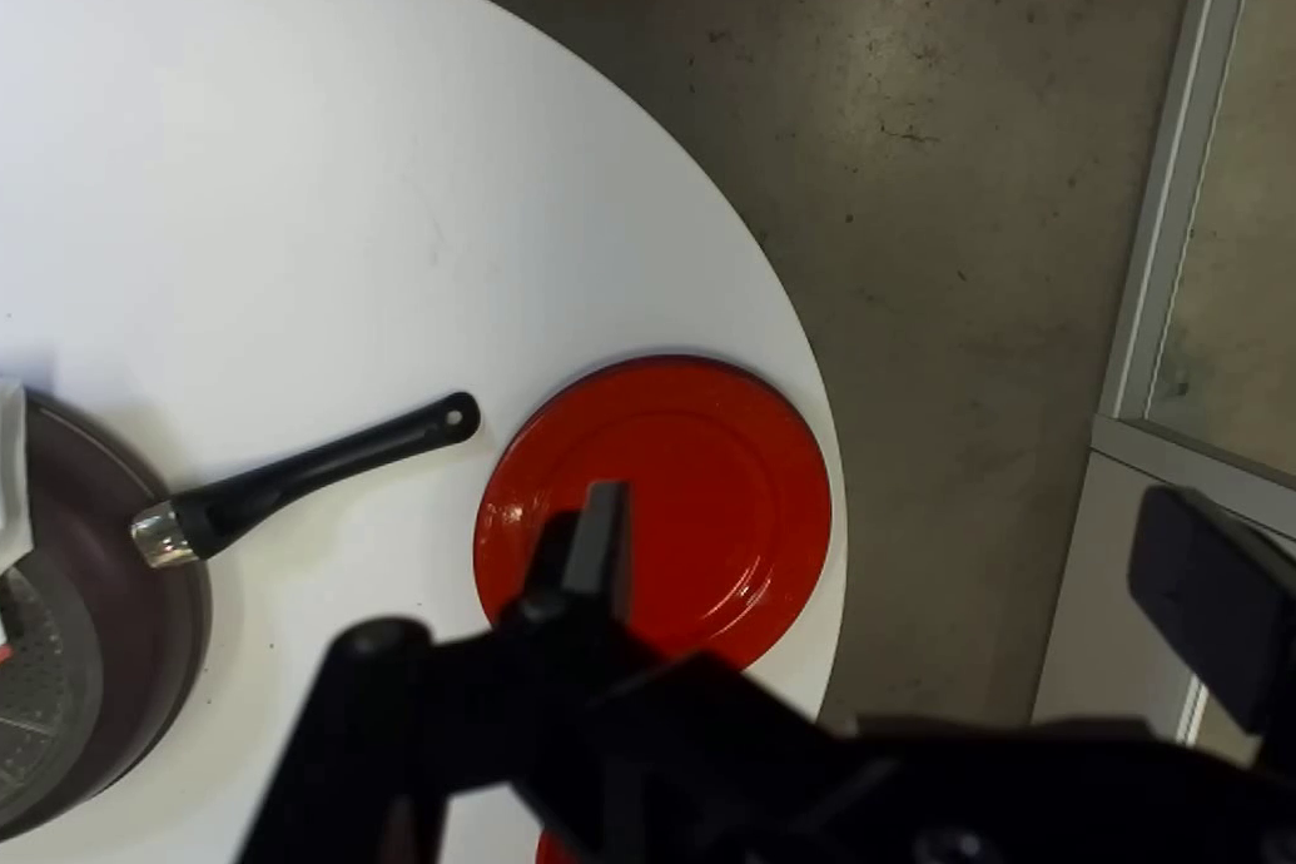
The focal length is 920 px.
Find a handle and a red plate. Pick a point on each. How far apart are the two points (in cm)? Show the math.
Handle: at (223, 509), depth ≈ 53.1 cm
Red plate: at (674, 423), depth ≈ 58.5 cm
Gap across the image ≈ 26.3 cm
Depth gap = 58.5 - 53.1 = 5.4 cm
Straight-line distance = √(gap across the image² + depth gap²) = √(26.3² + 5.4²) = 26.8 cm
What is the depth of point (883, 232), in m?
1.37
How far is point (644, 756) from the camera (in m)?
0.09
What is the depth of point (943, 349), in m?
1.45
